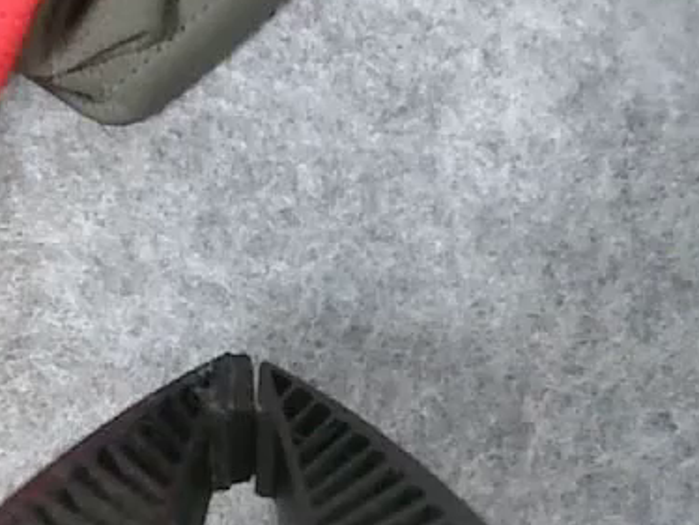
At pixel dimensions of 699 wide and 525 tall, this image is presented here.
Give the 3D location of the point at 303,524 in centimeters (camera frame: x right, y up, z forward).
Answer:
(-0.5, -2.9, 9.5)

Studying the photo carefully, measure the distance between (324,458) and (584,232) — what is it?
63mm

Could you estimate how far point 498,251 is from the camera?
14.1 centimetres

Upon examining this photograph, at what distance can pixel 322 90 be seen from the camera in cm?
14.3

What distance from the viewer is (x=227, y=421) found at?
114 mm

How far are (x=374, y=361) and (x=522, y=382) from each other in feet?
0.080

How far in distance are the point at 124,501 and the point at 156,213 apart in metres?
0.057

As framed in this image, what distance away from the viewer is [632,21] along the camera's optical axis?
14.6 centimetres

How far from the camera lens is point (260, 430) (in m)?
0.117

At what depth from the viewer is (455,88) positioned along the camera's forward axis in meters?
0.144

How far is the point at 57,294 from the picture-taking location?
13.8 centimetres

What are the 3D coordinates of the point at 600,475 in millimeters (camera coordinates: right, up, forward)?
(40, -34, 139)

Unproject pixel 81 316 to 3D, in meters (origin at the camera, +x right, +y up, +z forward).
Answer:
(-0.044, -0.009, 0.138)

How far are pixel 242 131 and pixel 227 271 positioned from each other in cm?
2.4

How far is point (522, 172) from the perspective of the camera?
14.3 centimetres

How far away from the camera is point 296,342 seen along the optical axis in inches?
5.48

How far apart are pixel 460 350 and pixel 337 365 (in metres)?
0.020

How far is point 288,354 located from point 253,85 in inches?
1.81
